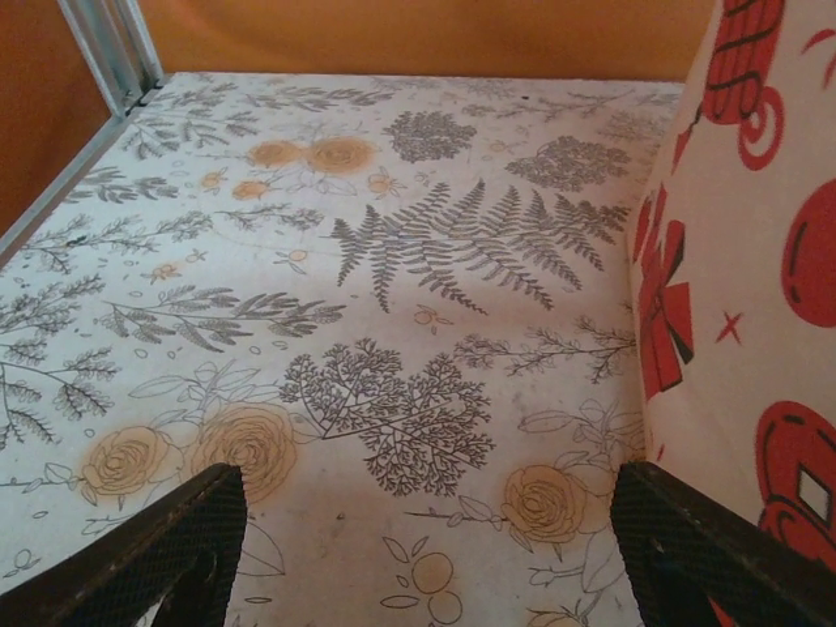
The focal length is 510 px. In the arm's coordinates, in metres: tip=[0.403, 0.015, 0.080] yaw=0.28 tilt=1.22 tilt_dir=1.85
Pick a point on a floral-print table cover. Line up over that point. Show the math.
Floral-print table cover: at (346, 288)
Spot straight below the gripper: (427, 596)
Gap right in the image ≈ -0.036 m
Gap up in the image ≈ 0.127 m
Image right, in the arm's axes = (cos(yaw), sin(yaw)) = (cos(0.28), sin(0.28)) = (0.961, 0.276)
Image up, in the arm's axes = (-sin(yaw), cos(yaw)) = (-0.276, 0.961)
Move = gap right · image right + gap up · image up = -0.036 · (0.961, 0.276) + 0.127 · (-0.276, 0.961) = (-0.070, 0.112) m
Target = tip + move = (0.403, 0.015) + (-0.070, 0.112) = (0.333, 0.127) m
Length of the move = √((-0.070)² + 0.112²) = 0.132 m
Lined up already (within 0.02 m)? 0.132 ≥ 0.02, so no
